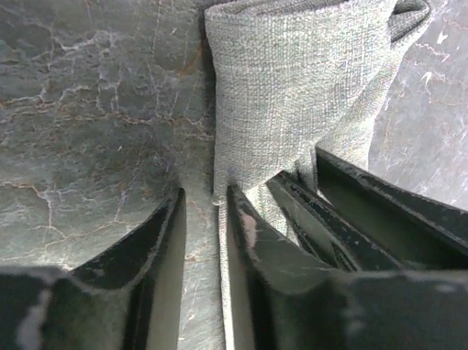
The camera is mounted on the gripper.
Query: How far do I shift left or right to line up with the cloth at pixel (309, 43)? Round it.
Result: Just about 0.03m right.
Query: What's the approach distance from the fingertips to the cloth? Round it.
Result: Still 0.01m.
